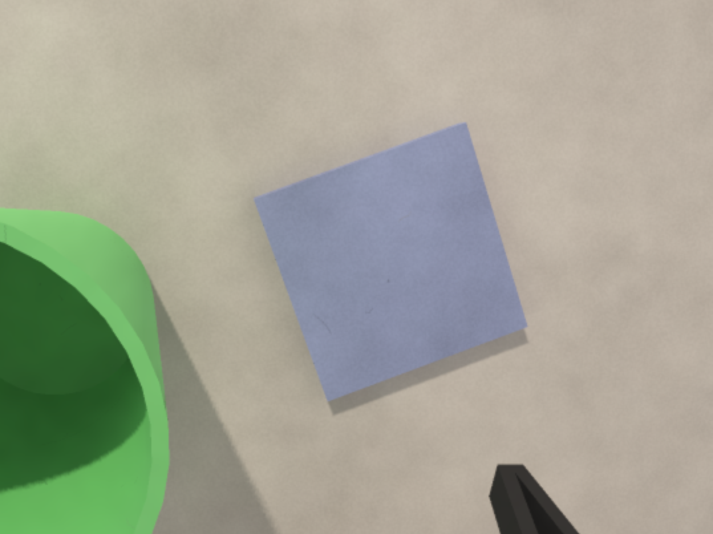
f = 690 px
Input: how far forward must the claw go to be level with the cup located at 12,377
(Unit: cm)
Output: Something like 9.4 centimeters.
Input: What is the separation between the fingertips and the tile located at 393,261? (Unit: cm)
Output: Estimated at 12.7 centimeters.
Input: The cup located at 12,377 sideways from the fingers: how far? (Unit: cm)
Output: Roughly 7.5 centimeters to the left.
Input: The surface at 583,16: how far in front of the fingers, along the direction the hand points? (Unit: cm)
Output: Roughly 15.1 centimeters.
